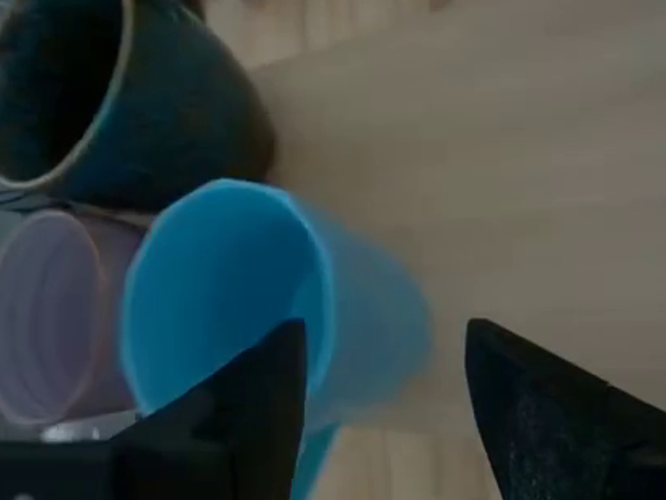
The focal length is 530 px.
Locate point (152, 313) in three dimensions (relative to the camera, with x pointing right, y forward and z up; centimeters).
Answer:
(-6.3, 18.5, -2.2)

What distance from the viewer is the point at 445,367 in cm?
22.1

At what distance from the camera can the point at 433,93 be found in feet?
0.795

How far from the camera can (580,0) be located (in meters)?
0.215

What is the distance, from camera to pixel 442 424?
0.218 m

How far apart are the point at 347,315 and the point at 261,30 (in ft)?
1.035

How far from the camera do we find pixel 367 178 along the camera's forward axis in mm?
253

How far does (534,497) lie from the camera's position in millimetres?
77

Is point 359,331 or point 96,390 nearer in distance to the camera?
point 359,331

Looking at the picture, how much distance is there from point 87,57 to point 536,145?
0.205 metres

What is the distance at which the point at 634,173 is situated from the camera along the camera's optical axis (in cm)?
19.5

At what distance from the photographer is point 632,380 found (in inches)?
7.29

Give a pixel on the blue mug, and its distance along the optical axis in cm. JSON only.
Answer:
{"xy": [236, 310], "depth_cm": 20.9}

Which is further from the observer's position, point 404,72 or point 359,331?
point 404,72

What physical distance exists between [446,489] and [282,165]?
183mm

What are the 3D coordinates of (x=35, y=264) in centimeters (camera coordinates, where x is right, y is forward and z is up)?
(-12.7, 22.7, -0.6)

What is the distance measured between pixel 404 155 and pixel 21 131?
0.170 metres

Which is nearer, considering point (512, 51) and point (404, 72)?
point (512, 51)
